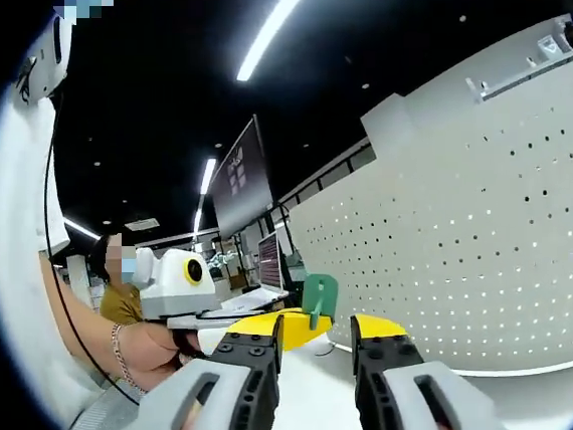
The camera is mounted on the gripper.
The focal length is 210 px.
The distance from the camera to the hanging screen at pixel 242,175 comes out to 82.5 centimetres.
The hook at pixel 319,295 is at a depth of 13.8 centimetres.
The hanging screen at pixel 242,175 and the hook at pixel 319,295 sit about 74.6 centimetres from each other.
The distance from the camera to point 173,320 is 14.1 centimetres.
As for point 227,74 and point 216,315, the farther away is point 227,74.
